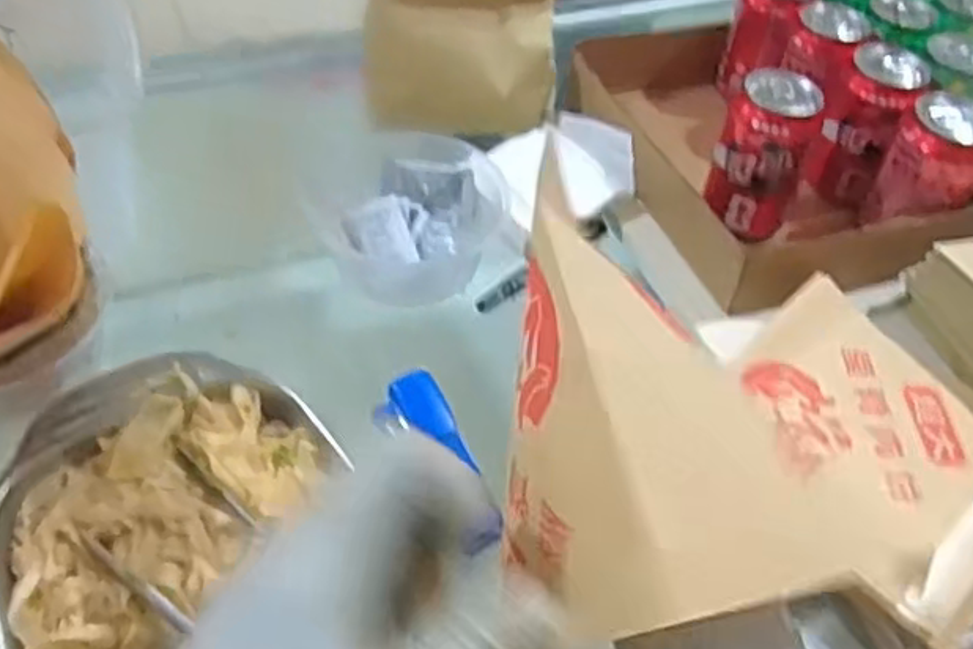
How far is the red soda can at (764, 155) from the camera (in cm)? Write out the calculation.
Opposite edges: (791, 71), (736, 236)
Real size: about 12.4 cm
Apparent size = sqrt((791 - 736)^2 + (236 - 71)^2) = 174 px
Focal length: about 930 px
Depth = focal length * real size / apparent size = 930 * 12.4 / 174 = 66.3 cm
